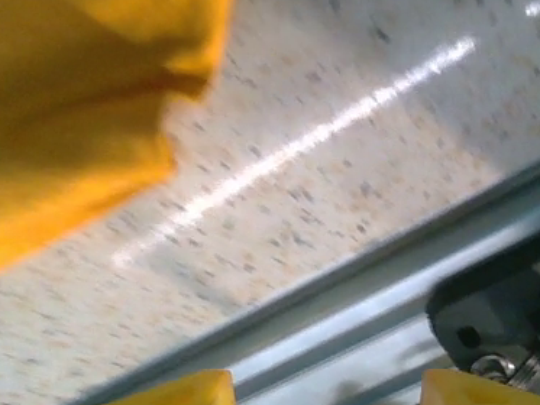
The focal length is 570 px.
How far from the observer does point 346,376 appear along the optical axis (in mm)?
212

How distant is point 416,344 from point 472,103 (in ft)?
0.30

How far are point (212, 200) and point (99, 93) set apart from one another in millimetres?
46

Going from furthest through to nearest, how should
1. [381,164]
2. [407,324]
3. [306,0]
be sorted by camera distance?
1. [407,324]
2. [381,164]
3. [306,0]

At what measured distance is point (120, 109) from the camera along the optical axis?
150 millimetres

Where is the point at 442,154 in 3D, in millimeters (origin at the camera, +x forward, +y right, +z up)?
(164, 51, 14)

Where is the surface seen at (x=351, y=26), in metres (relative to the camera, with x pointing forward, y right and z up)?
(0.148, 0.022, 0.047)

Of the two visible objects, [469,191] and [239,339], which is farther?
[239,339]

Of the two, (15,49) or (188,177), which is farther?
(188,177)

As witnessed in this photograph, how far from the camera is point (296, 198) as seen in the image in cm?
17.4

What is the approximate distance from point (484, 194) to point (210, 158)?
0.09m

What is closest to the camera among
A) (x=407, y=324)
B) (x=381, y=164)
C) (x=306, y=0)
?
(x=306, y=0)

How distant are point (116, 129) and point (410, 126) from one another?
0.08m

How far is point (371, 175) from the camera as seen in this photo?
0.17 metres

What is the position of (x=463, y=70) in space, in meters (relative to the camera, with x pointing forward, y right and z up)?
(0.152, 0.054, 0.037)

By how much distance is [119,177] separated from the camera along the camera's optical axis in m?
0.15

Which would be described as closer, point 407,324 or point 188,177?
point 188,177

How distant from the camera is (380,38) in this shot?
5.85 inches

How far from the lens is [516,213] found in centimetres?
17.6

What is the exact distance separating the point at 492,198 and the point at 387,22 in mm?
69

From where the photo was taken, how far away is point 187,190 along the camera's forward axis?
175 millimetres

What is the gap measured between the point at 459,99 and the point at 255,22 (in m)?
0.06

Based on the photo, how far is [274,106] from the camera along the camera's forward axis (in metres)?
0.16
